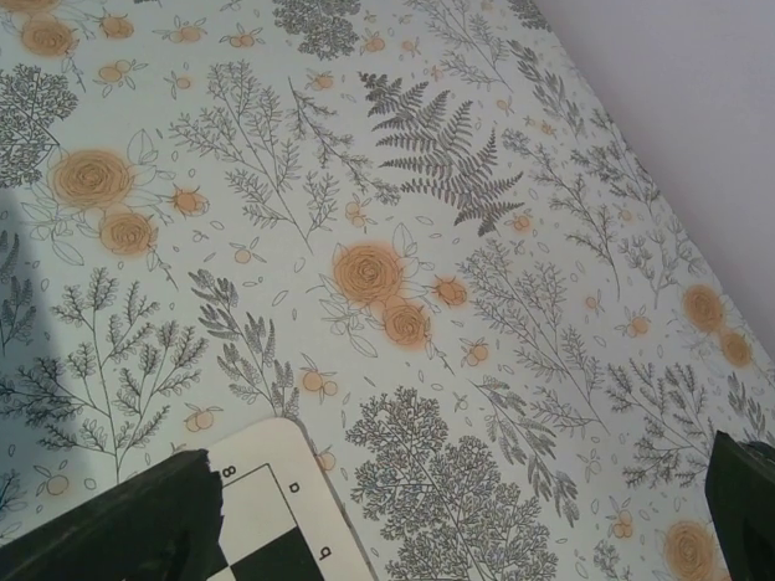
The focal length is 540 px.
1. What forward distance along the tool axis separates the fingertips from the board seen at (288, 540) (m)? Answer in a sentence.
The approach depth from the fingertips to the board seen at (288, 540) is about 0.122 meters.
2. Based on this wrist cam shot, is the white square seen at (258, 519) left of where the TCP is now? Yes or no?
Yes.
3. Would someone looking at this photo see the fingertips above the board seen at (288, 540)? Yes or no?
Yes.
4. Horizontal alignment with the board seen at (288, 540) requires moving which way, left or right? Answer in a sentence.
The side of the gripper that the board seen at (288, 540) is on is the left.
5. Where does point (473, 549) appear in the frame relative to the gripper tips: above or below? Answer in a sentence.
Point (473, 549) appears below the gripper tips in the frame.
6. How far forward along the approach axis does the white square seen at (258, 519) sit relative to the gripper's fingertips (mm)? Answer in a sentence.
The fingertips would draw even with the white square seen at (258, 519) after a forward move of 125 millimeters.
